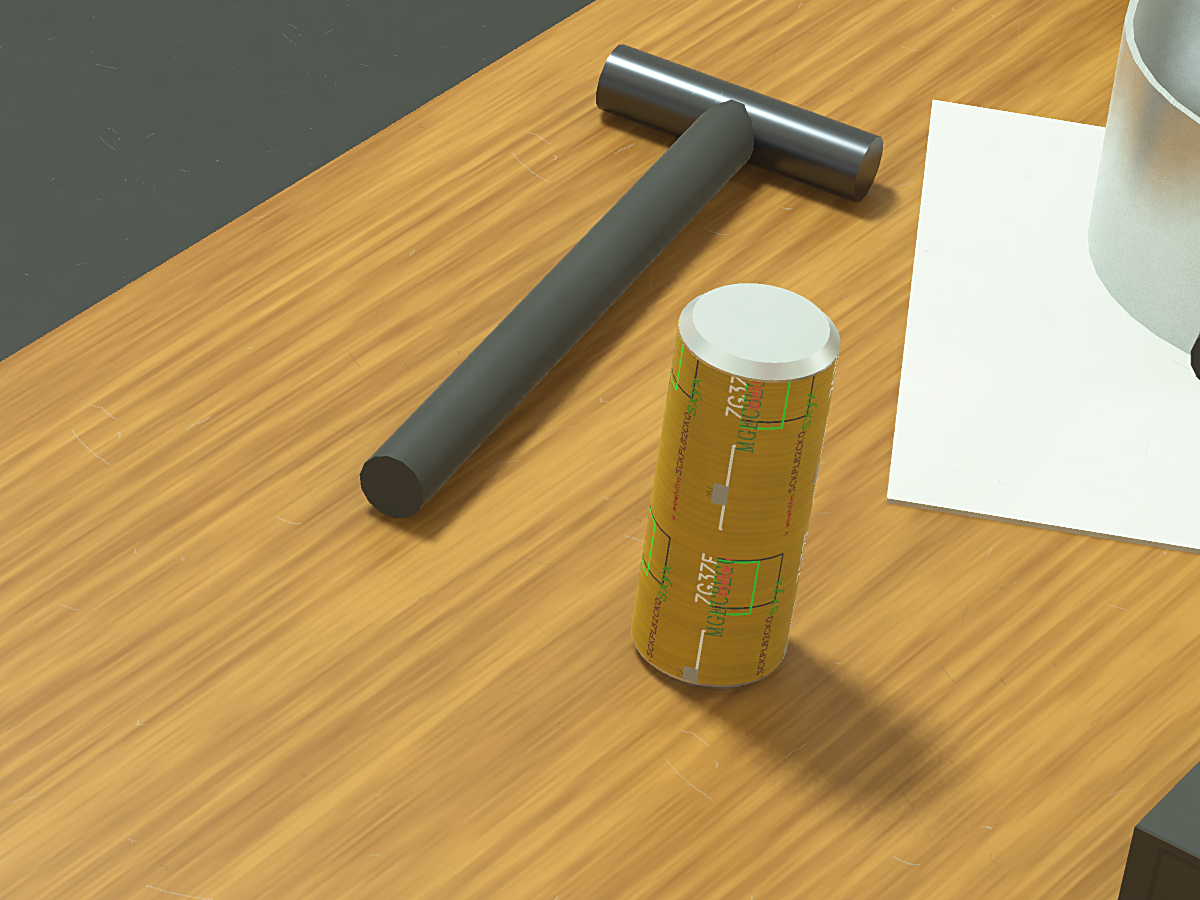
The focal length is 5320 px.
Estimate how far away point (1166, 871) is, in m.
1.689
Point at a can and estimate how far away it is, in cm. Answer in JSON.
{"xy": [734, 484], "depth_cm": 172.6}
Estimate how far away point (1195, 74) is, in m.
2.061
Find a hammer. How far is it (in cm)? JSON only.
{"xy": [616, 251], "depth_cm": 194.5}
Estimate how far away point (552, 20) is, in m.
3.618
